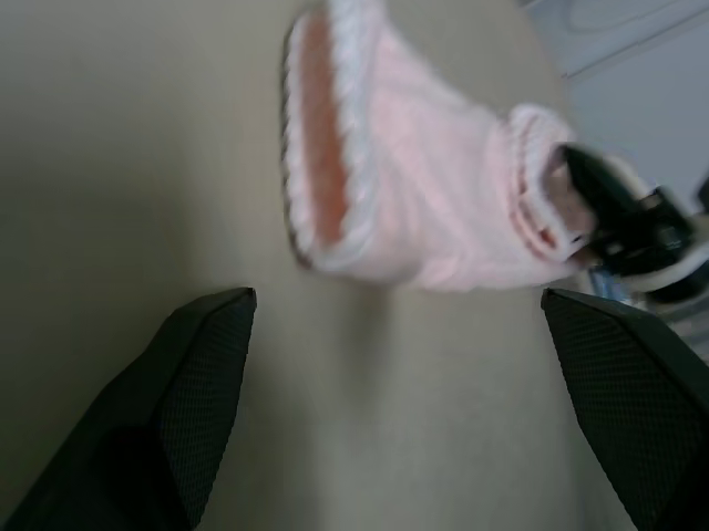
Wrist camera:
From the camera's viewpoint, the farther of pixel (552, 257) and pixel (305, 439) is pixel (552, 257).
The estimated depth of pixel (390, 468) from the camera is 13.2 centimetres.
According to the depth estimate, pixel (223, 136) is 10.7 centimetres from the camera.
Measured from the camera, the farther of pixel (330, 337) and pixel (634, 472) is pixel (330, 337).
